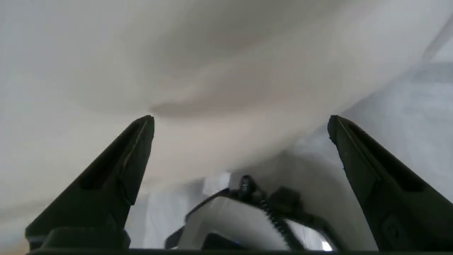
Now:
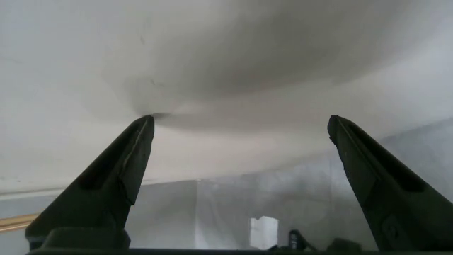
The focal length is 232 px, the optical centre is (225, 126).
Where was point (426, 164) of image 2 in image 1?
[368, 110]
